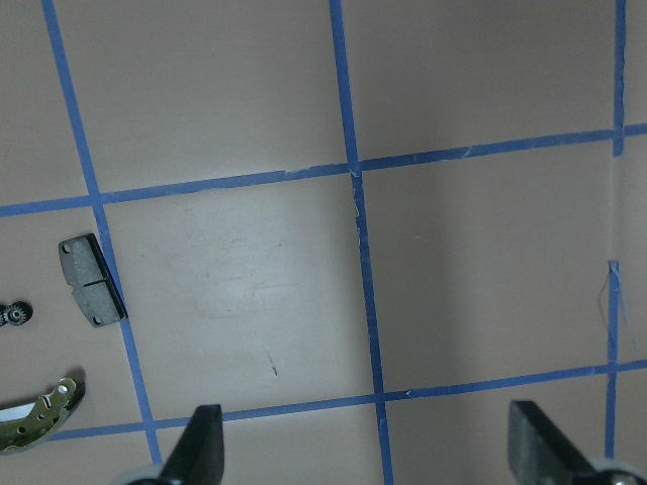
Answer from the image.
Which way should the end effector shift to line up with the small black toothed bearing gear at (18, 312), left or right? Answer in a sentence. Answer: Relative to the gripper, the small black toothed bearing gear at (18, 312) is on the left.
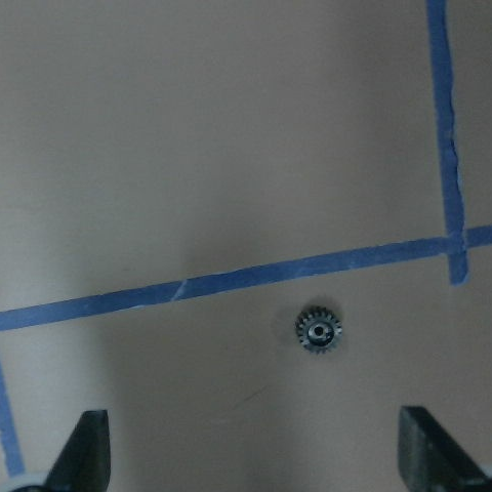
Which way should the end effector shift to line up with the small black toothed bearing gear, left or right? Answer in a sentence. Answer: Relative to the gripper, the small black toothed bearing gear is on the right.
